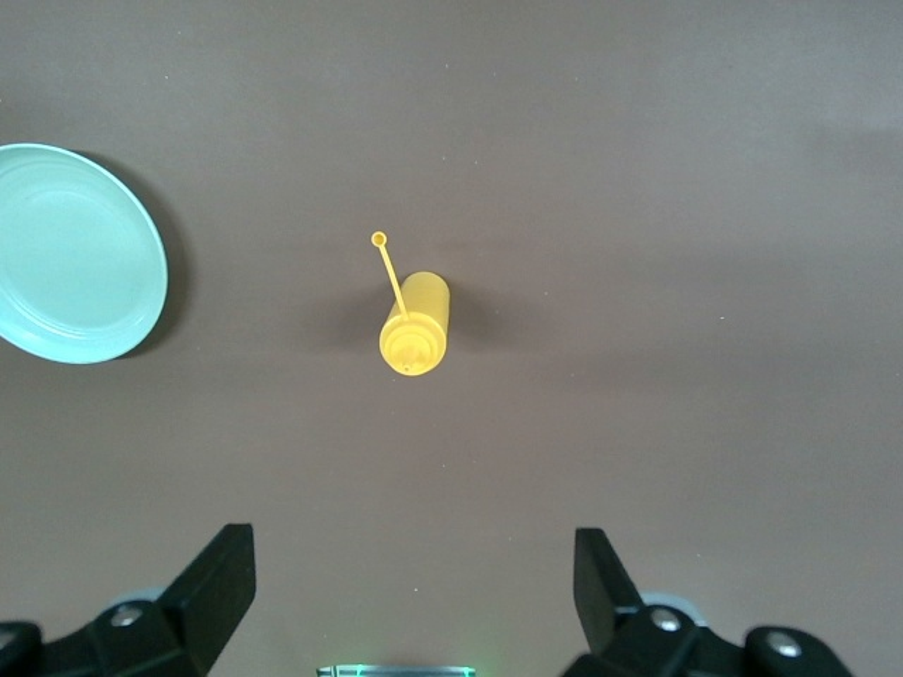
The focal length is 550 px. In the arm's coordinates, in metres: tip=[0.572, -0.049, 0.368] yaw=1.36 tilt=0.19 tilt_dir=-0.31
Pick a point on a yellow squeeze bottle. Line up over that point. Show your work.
Yellow squeeze bottle: at (415, 330)
Spot straight below the gripper: (441, 324)
Gap right in the image ≈ -0.018 m
Gap up in the image ≈ 0.001 m
Image right, in the arm's axes = (cos(yaw), sin(yaw)) = (cos(1.36), sin(1.36)) = (0.209, 0.978)
Image up, in the arm's axes = (-sin(yaw), cos(yaw)) = (-0.978, 0.209)
Move = gap right × image right + gap up × image up = -0.018 × (0.209, 0.978) + 0.001 × (-0.978, 0.209) = (-0.005, -0.017) m
Target = tip + move = (0.572, -0.049) + (-0.005, -0.017) = (0.567, -0.066) m
Distance to move = √((-0.005)² + (-0.017)²) = 0.018 m
Already lined up (within 0.02 m)? 0.018 < 0.02, so yes
